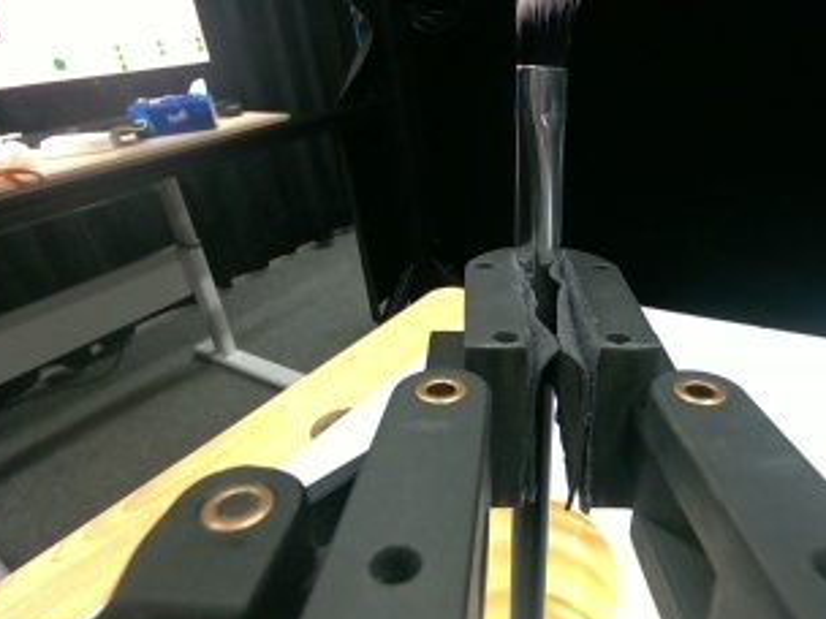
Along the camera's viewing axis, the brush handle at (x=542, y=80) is 100 millimeters out.
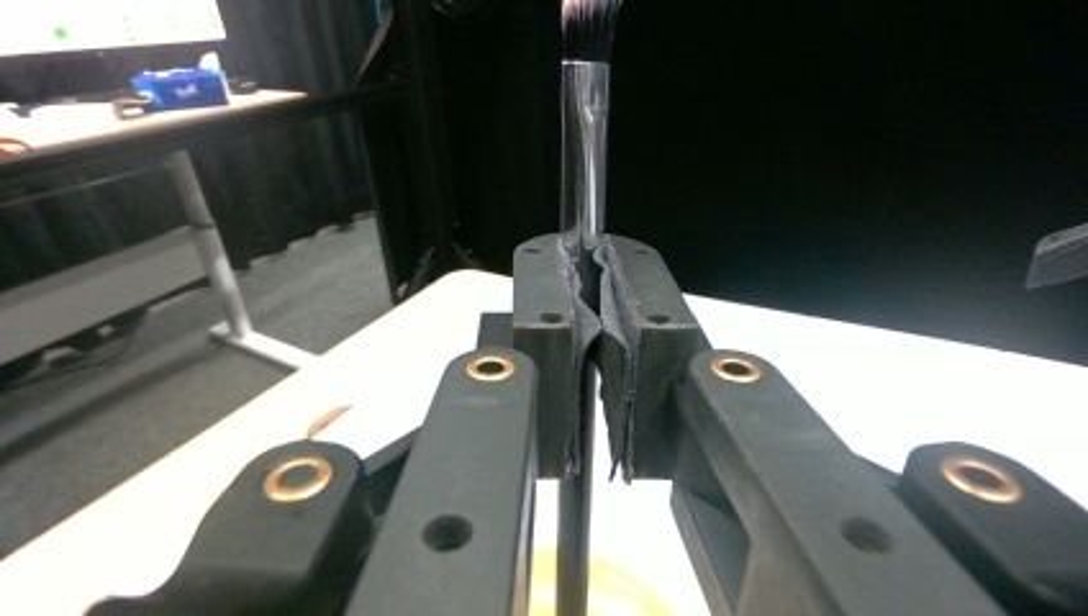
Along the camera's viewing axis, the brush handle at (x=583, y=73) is 102 millimeters out.
